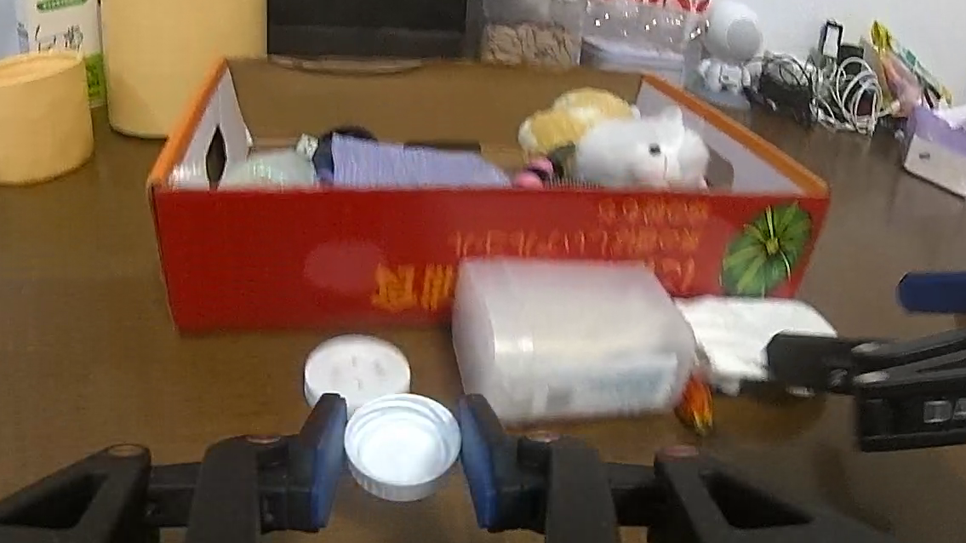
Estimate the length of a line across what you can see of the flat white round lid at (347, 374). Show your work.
True size ~ 4.0 cm
Edge pixels: (304, 374), (410, 374)
Size in the image = 410 - 304 = 106 px
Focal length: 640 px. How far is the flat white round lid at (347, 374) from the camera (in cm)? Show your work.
Depth = focal length * true size / size in the image = 640 * 4.0 / 106 = 24.2 cm
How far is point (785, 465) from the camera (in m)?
0.210
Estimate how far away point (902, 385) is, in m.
0.136
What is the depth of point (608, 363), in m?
0.214
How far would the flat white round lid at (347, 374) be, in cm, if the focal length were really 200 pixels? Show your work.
Depth = focal length * true size / size in the image = 200 * 4.0 / 106 = 7.5 cm
